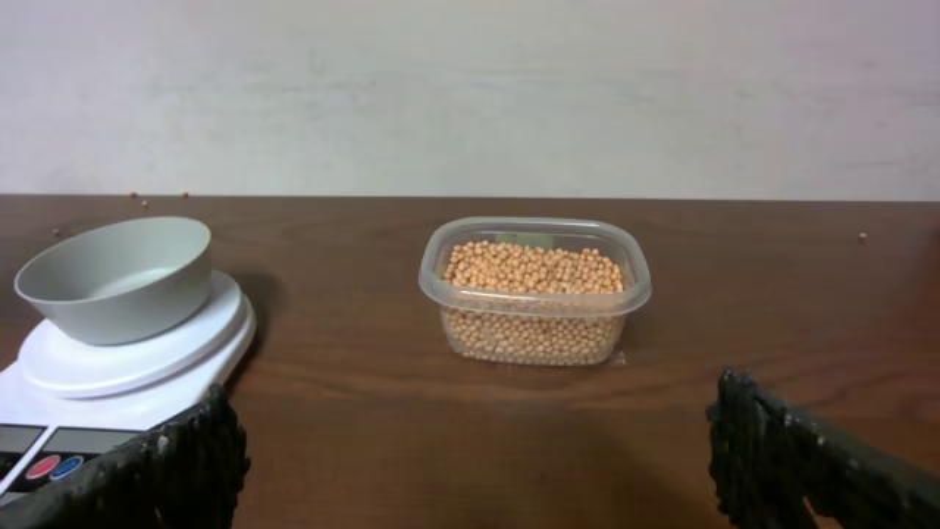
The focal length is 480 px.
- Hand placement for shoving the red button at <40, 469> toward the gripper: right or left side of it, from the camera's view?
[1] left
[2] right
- 1
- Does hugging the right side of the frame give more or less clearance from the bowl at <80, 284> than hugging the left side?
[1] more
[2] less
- 1
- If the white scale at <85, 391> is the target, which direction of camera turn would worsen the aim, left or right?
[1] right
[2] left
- 1
